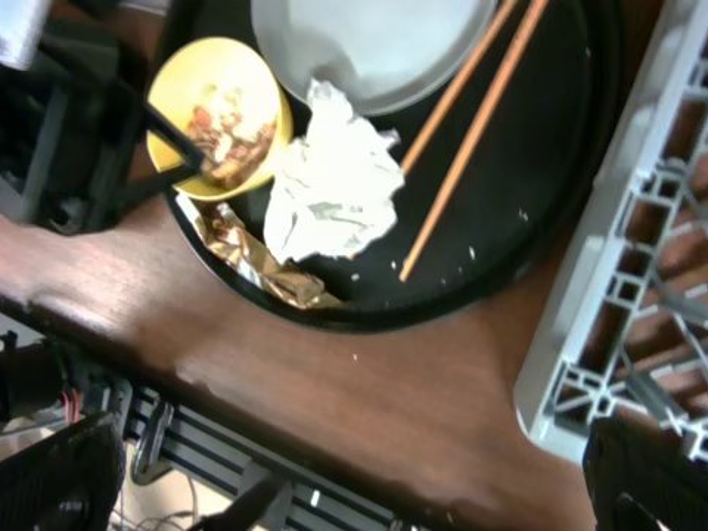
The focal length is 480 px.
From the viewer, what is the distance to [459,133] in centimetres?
34.7

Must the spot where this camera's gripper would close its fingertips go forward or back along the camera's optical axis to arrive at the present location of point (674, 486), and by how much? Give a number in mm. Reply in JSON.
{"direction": "back", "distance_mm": 26}

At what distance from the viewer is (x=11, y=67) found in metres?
0.180

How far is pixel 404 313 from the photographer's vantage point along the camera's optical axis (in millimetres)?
357

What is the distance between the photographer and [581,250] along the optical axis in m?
0.282

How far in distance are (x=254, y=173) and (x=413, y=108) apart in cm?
13.1

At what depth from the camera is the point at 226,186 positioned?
37.9 cm

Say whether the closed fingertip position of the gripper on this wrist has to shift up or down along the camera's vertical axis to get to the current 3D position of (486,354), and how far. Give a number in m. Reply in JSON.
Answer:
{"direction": "down", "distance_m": 0.031}

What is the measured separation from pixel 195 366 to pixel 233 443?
0.260ft

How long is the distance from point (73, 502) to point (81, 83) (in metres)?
0.157

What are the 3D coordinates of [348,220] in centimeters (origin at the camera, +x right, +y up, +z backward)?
(-0.4, 3.3, -35.0)

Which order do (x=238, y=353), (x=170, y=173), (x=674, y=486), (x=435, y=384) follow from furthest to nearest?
(x=238, y=353), (x=435, y=384), (x=170, y=173), (x=674, y=486)

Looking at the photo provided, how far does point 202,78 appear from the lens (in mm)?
395

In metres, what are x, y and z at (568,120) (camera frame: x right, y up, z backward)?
(0.145, 0.098, -0.324)

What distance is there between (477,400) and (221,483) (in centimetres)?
22.8

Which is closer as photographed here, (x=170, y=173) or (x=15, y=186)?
(x=15, y=186)

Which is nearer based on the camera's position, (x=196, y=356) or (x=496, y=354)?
(x=496, y=354)

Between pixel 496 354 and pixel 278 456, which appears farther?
pixel 278 456

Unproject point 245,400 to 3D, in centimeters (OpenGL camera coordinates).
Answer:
(-9.6, -11.9, -42.0)

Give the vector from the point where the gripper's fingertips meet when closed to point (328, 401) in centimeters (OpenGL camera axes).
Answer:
(-2.0, -7.8, -30.0)

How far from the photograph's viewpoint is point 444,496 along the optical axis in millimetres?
366

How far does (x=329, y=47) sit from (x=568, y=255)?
238 mm

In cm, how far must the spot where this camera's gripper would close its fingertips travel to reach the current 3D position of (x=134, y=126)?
16.7

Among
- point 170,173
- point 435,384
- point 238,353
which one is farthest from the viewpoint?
point 238,353

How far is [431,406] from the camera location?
0.367 m

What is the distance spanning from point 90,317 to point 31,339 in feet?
0.194

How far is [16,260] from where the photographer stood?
0.505 m
